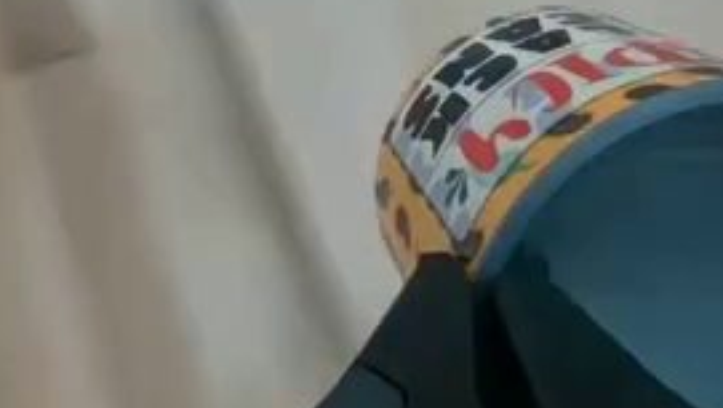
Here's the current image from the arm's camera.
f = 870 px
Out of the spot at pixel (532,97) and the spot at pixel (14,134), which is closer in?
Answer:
spot at pixel (532,97)
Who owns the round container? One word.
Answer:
Unknown
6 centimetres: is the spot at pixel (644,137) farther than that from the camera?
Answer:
yes
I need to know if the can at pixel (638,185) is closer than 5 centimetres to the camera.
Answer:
no
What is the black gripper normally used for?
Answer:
Grasping and holding objects
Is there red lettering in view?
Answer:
Yes, there is.
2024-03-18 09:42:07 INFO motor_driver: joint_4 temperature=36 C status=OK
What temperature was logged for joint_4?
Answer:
36 C
